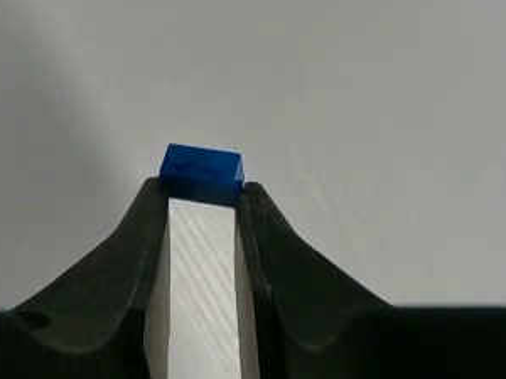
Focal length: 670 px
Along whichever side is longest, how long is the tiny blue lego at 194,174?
about 0.017 m
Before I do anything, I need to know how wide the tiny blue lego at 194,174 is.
about 0.011 m
